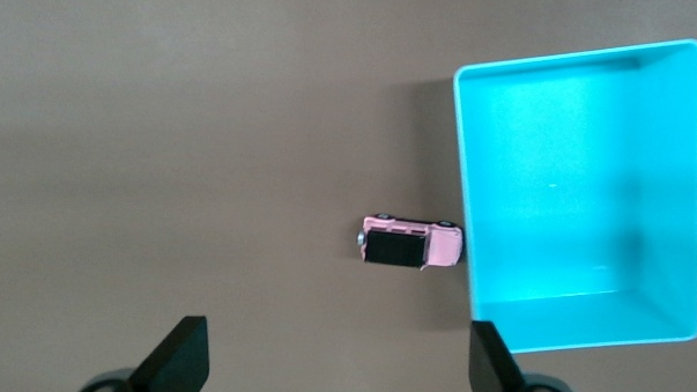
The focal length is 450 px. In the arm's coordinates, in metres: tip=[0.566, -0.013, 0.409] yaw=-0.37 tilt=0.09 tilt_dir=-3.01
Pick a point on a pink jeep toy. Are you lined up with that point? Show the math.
Pink jeep toy: at (391, 241)
Spot straight below the gripper: (384, 164)
Gap right in the image ≈ 0.008 m
Gap up in the image ≈ -0.086 m
Image right, in the arm's axes = (cos(yaw), sin(yaw)) = (cos(-0.37), sin(-0.37)) = (0.932, -0.362)
Image up, in the arm's axes = (-sin(yaw), cos(yaw)) = (0.362, 0.932)
Move = gap right × image right + gap up × image up = 0.008 × (0.932, -0.362) + (-0.086) × (0.362, 0.932) = (-0.024, -0.083) m
Target = tip + move = (0.566, -0.013) + (-0.024, -0.083) = (0.542, -0.096) m
Length of the move = √((-0.024)² + (-0.083)²) = 0.086 m
Lined up (within 0.02 m)? 0.086 ≥ 0.02, so no
